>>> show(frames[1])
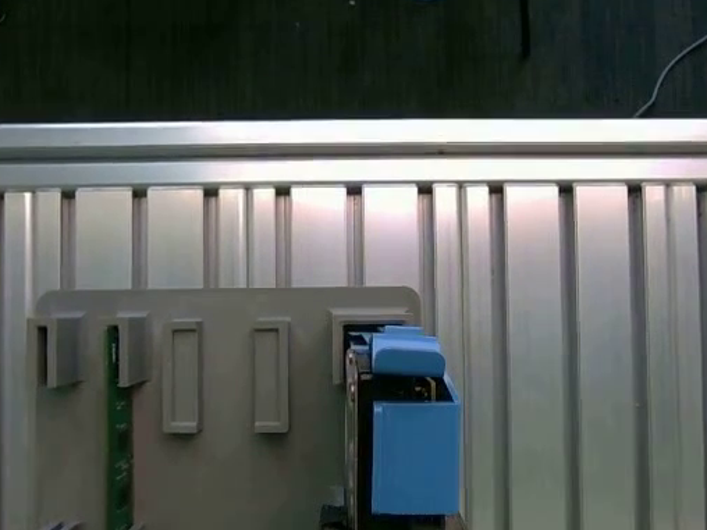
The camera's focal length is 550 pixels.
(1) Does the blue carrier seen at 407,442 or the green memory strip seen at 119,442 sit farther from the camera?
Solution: The green memory strip
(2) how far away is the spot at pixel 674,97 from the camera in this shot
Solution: About 117.0 cm
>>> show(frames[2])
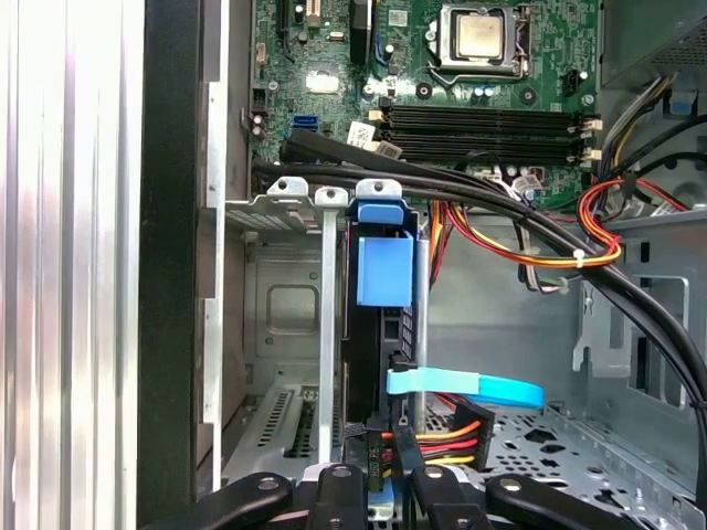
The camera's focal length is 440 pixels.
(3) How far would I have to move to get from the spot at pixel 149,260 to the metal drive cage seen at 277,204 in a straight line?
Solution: About 5.8 cm
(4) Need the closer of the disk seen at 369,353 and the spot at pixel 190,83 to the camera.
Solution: The spot at pixel 190,83
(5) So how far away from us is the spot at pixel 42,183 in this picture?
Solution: About 31.1 cm
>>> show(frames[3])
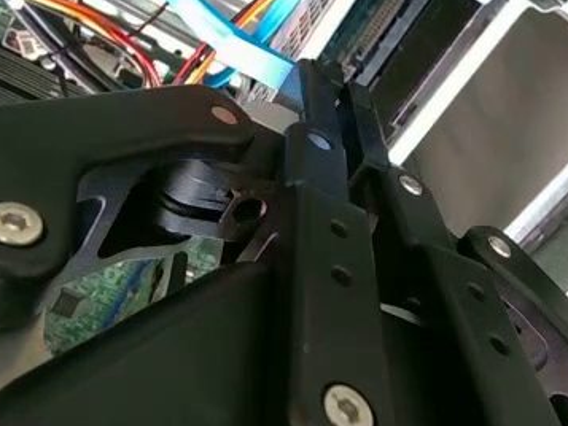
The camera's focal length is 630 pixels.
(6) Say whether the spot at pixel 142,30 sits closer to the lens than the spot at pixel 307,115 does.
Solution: No
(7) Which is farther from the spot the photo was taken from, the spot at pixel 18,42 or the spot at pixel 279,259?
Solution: The spot at pixel 18,42
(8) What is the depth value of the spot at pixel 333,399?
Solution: About 6.7 cm
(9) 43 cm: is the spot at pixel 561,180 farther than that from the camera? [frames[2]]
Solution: No
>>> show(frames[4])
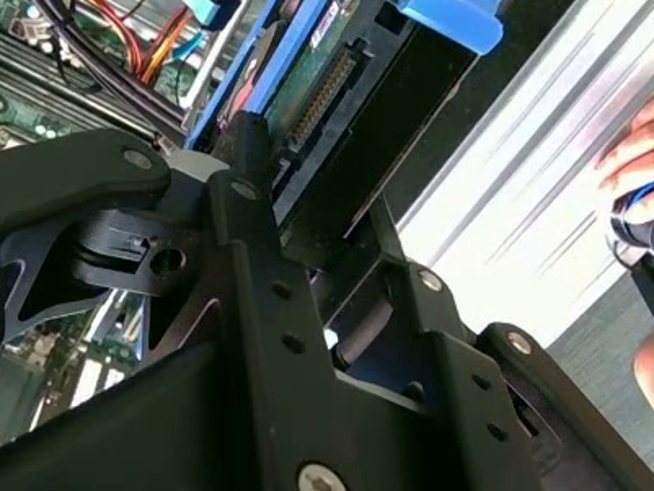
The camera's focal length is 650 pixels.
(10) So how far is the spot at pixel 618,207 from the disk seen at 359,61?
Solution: About 39.8 cm
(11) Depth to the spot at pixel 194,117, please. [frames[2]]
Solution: About 14.5 cm
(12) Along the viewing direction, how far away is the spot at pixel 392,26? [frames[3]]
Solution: About 16.9 cm
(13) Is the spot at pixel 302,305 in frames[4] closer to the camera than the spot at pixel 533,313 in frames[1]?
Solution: Yes
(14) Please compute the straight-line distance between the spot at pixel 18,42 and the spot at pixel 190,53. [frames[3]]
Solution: About 8.6 cm
